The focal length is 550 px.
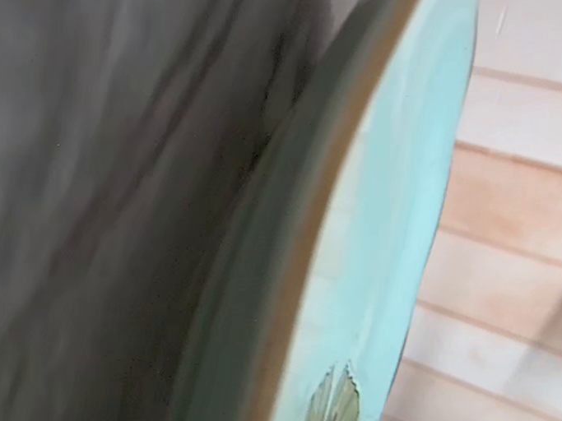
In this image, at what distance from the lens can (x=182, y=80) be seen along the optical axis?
6.7 centimetres

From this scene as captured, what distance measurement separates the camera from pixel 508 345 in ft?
1.674

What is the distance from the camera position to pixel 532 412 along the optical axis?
53.4 centimetres

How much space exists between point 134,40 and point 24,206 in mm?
20

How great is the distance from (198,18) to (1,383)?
1.75 inches

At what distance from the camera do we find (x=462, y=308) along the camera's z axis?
508 mm

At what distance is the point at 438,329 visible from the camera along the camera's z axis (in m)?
0.524

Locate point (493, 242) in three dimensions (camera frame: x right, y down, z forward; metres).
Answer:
(0.158, 0.026, 0.474)

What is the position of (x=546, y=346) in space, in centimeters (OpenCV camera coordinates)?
(20.9, 10.7, 50.0)

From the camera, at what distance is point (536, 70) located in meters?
0.414

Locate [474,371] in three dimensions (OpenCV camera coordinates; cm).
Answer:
(16.5, 13.7, 53.2)

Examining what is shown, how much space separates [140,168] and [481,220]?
17.23 inches

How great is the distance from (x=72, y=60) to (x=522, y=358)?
0.529m

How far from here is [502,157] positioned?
0.444m

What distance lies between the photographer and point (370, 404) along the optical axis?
16.8 cm

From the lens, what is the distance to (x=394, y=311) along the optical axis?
0.162 meters
